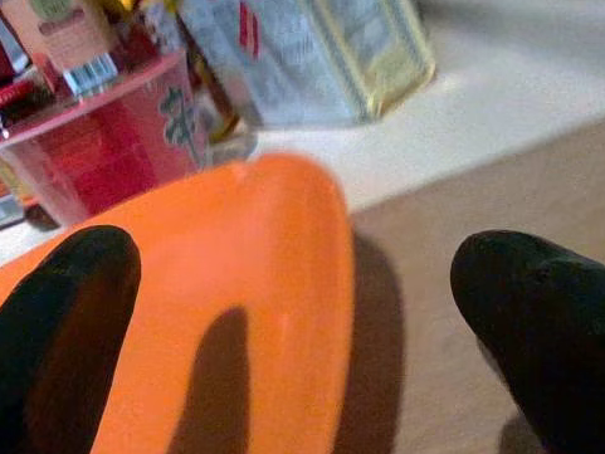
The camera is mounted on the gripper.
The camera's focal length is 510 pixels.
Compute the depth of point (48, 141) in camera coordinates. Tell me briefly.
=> Approximately 24.8 centimetres.
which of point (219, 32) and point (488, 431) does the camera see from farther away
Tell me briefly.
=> I'd go with point (219, 32).
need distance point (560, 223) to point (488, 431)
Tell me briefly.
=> ~7.8 centimetres
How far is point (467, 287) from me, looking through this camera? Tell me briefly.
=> 10.0 centimetres or so.
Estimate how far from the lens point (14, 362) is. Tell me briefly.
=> The camera is 5.9 centimetres from point (14, 362).
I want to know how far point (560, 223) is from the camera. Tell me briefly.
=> The depth is 16.4 centimetres.
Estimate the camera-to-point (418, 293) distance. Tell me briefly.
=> About 16.0 centimetres from the camera.
